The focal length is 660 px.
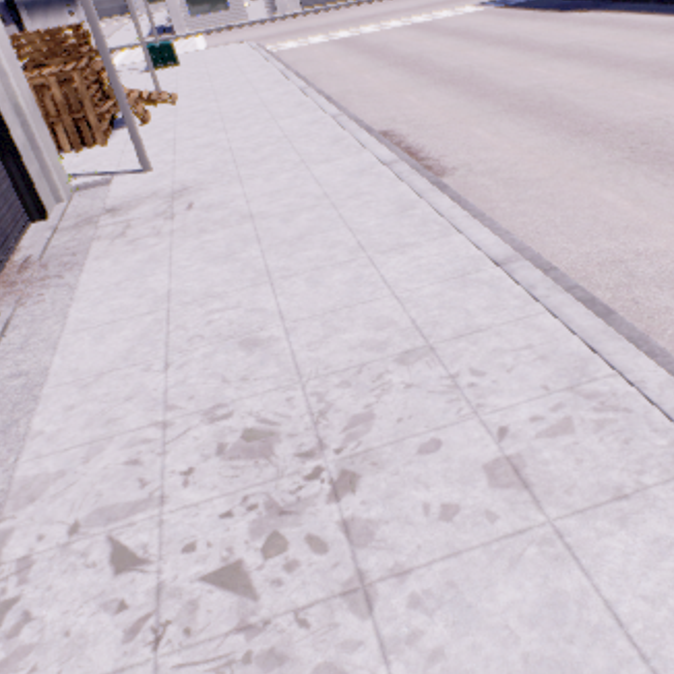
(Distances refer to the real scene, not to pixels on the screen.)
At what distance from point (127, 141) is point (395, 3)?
36.8 metres

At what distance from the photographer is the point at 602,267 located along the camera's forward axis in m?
7.46

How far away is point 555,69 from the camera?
17.9 m

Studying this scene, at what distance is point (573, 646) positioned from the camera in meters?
3.30

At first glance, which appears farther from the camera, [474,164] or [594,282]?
[474,164]

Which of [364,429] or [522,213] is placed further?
[522,213]

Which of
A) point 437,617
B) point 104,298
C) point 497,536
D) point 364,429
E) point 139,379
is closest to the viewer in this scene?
point 437,617

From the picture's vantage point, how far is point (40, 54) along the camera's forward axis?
19.4m

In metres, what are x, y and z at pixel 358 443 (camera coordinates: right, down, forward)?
(0.20, 0.85, 5.19)

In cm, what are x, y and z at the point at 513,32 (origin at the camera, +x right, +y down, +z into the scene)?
(696, -1174, 2556)

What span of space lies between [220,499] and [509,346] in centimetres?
286

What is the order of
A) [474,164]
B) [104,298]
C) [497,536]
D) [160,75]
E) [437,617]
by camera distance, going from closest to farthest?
[437,617] → [497,536] → [104,298] → [474,164] → [160,75]

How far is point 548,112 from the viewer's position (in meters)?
14.0

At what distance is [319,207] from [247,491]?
6.35m

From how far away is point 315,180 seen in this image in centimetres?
1183

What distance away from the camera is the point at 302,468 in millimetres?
5080

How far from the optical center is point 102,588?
14.7 ft

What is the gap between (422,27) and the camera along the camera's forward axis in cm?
3197

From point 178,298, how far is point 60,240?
184 inches

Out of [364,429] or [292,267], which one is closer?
[364,429]

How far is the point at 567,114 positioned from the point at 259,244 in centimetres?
791

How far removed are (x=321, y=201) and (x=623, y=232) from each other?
15.5 ft

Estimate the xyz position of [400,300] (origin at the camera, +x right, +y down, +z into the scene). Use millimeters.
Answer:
(720, -382, 7182)
